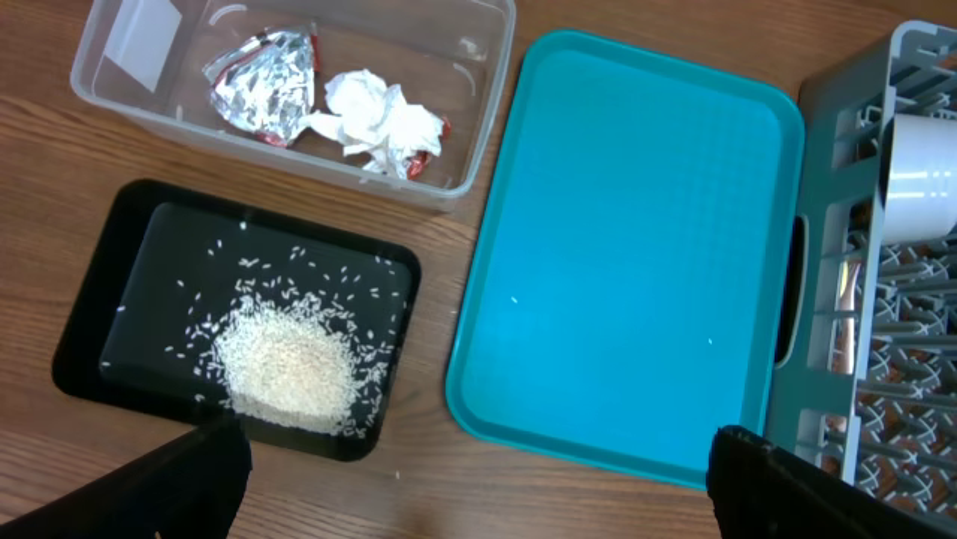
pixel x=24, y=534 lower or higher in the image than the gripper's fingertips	lower
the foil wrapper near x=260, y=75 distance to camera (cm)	43.8
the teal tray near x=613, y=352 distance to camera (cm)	46.9
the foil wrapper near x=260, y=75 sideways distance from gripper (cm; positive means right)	-20.0
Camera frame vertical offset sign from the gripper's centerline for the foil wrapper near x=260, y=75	up
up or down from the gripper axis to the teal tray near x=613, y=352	down
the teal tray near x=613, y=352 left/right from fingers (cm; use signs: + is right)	12.8
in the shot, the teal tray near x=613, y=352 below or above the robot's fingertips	above
